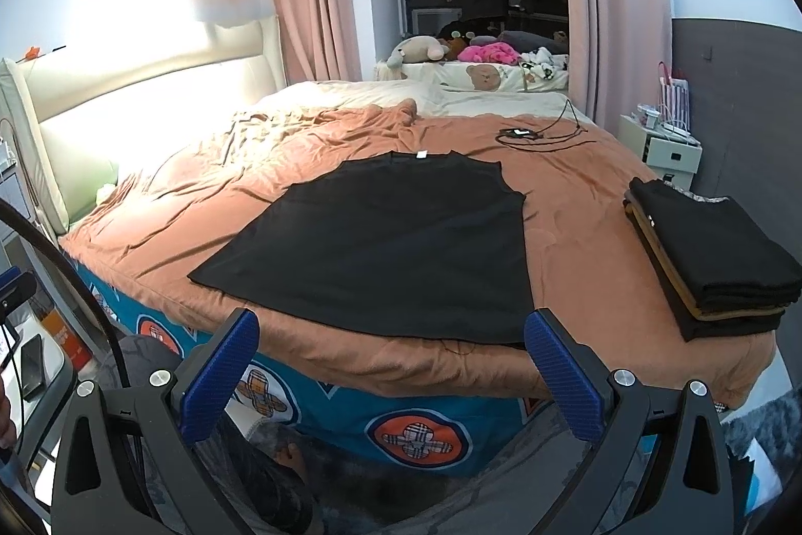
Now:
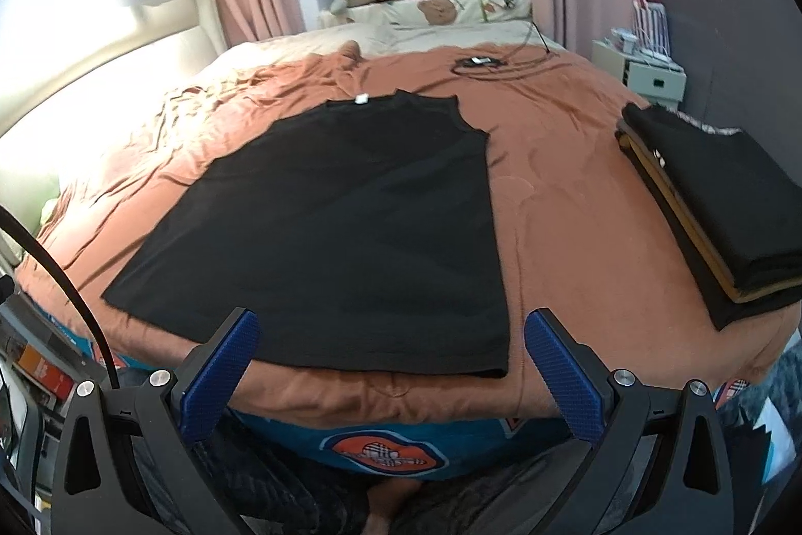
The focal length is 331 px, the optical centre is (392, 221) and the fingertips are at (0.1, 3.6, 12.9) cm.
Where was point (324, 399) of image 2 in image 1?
[407, 362]
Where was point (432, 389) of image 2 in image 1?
[484, 355]
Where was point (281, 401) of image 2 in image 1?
[370, 364]
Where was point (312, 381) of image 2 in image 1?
[400, 347]
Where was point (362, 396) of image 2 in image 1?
[435, 360]
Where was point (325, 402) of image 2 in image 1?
[407, 364]
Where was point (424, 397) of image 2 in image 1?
[478, 361]
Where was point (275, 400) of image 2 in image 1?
[364, 364]
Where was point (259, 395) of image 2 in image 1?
[350, 360]
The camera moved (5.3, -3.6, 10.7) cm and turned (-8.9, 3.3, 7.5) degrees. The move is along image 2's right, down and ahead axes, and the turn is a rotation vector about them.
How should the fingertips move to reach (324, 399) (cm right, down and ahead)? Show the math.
In image 1: (407, 362)
Lens distortion: too large to triangulate
Depth by eye ≈ 19.6 cm
Right of the camera ≈ -4.5 cm
Down from the camera ≈ 12.0 cm
From the fingertips = (right, down, depth) - fingertips = (-4.5, 12.0, 19.6) - (0.1, 3.6, 12.9) = (-4.6, 8.4, 6.7) cm
Would the fingertips close on that exact spot? no
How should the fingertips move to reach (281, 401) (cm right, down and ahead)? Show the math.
In image 1: (370, 364)
Lens distortion: too large to triangulate
Depth by eye ≈ 19.8 cm
Right of the camera ≈ -7.8 cm
Down from the camera ≈ 12.7 cm
From the fingertips = (right, down, depth) - fingertips = (-7.8, 12.7, 19.8) - (0.1, 3.6, 12.9) = (-7.9, 9.1, 6.9) cm
Would the fingertips close on that exact spot? no
